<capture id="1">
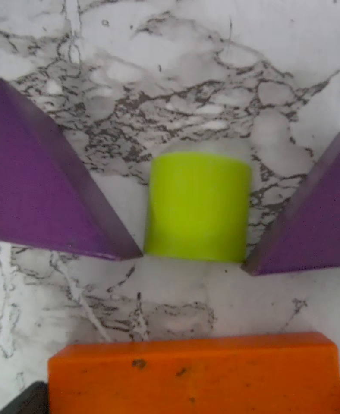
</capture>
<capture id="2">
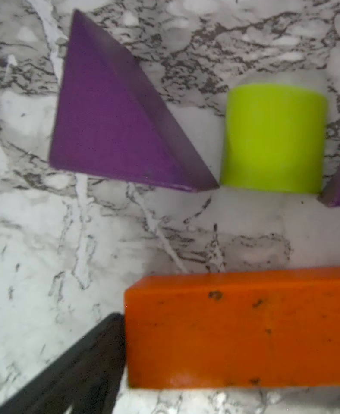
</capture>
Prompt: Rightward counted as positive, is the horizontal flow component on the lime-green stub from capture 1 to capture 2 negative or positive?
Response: positive

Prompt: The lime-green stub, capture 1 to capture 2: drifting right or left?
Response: right

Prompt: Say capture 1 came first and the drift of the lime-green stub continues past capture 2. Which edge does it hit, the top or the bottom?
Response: the top

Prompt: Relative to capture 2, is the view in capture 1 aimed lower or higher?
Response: higher

